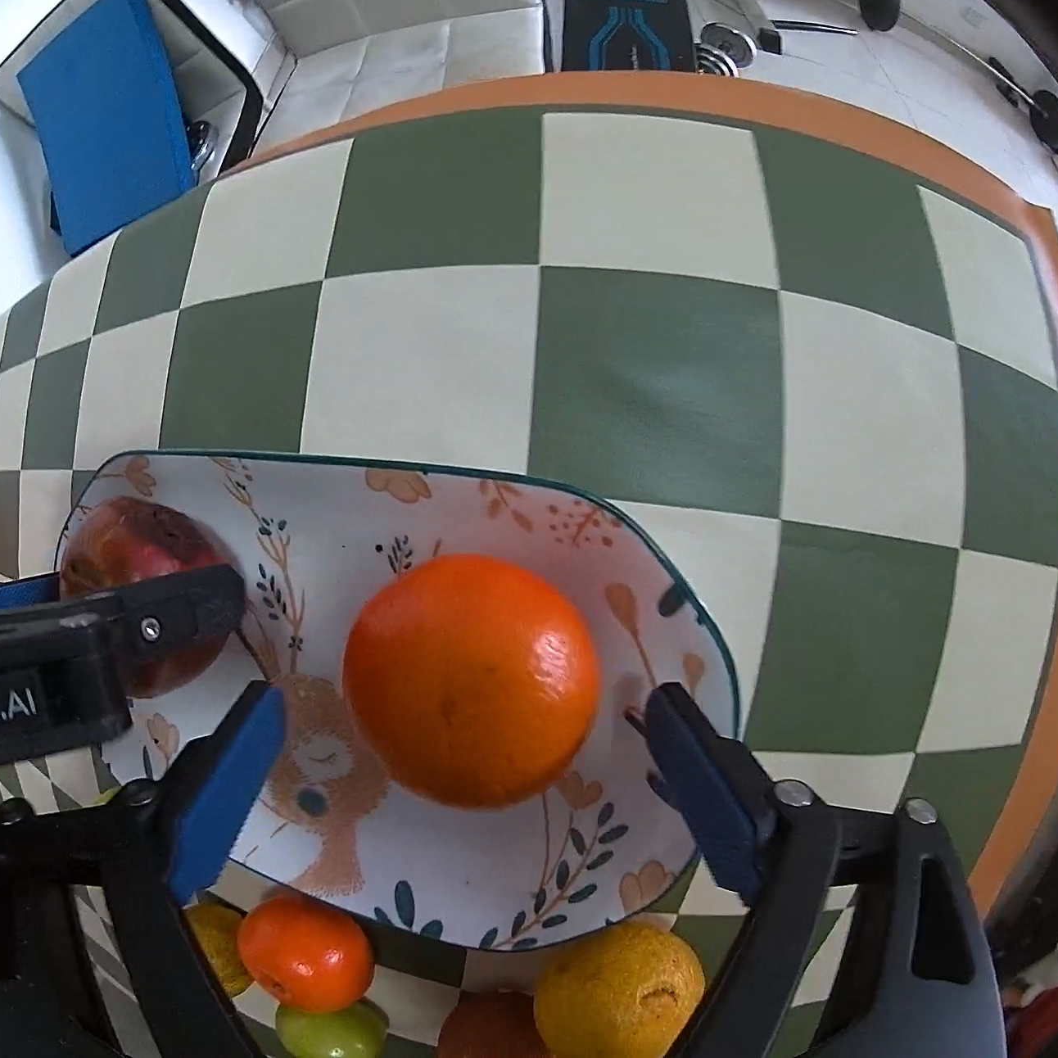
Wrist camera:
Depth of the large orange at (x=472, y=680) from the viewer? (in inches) Around 3.9 inches
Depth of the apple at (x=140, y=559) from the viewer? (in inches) Around 4.8 inches
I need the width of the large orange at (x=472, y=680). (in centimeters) Around 5.9 centimeters
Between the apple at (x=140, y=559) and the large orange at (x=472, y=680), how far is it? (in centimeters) Around 9.9 centimeters
